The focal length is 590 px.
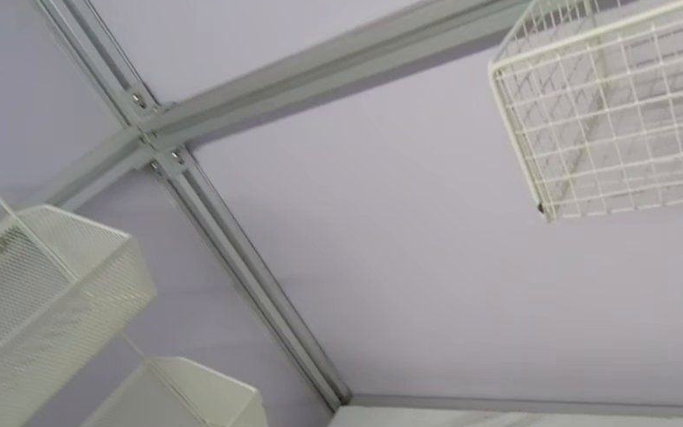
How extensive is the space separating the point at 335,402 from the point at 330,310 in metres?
0.15

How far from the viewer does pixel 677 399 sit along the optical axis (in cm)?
51.4

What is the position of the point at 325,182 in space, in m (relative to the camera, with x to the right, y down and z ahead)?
(-0.011, -0.027, 0.636)

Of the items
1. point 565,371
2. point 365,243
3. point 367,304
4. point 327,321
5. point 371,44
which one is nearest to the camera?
point 371,44

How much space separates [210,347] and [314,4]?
0.39m

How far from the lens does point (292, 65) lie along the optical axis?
542 mm

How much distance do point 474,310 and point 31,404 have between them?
0.40 metres

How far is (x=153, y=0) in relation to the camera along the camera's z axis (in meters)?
0.61

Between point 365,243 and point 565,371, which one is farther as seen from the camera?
point 365,243

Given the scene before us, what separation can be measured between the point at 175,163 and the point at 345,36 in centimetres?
28.4

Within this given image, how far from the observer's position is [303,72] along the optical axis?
1.790ft

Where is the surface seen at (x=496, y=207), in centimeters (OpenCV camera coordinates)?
(14.4, -0.5, 53.4)

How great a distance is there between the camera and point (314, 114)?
597mm

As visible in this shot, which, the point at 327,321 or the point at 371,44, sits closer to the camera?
the point at 371,44

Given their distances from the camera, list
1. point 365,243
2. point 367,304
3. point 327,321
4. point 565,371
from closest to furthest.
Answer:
point 565,371 → point 365,243 → point 367,304 → point 327,321

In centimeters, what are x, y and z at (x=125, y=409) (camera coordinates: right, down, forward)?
(-20.7, 18.3, 61.0)

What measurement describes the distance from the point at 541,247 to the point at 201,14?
14.12 inches

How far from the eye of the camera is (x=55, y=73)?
0.65 metres

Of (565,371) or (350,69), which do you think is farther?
(565,371)

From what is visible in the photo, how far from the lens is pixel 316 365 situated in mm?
809

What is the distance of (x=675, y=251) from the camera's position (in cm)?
45.1

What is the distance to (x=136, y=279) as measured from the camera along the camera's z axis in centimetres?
53.5

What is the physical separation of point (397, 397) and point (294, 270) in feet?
0.68
